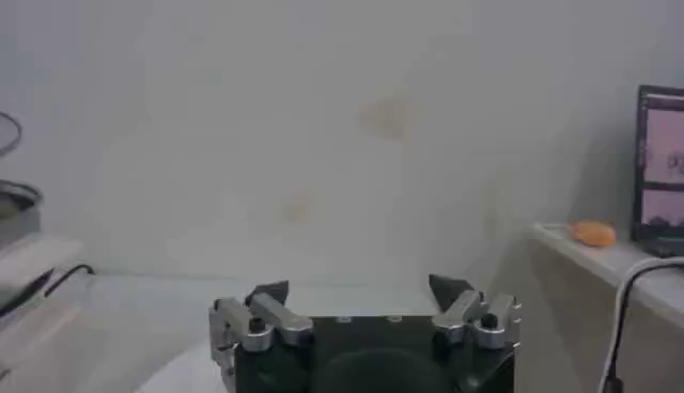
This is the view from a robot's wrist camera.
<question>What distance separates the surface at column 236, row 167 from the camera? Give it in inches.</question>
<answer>Around 23.2 in.</answer>
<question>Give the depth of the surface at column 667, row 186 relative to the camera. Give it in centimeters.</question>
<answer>56.9 cm or so.</answer>
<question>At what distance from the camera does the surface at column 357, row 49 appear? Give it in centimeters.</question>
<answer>Maybe 54.9 cm.</answer>
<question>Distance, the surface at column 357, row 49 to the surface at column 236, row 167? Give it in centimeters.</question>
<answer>Roughly 27.5 cm in a straight line.</answer>
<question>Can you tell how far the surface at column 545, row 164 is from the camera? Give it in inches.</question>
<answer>About 24.7 in from the camera.</answer>
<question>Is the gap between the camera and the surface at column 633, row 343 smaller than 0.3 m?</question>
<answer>nope</answer>
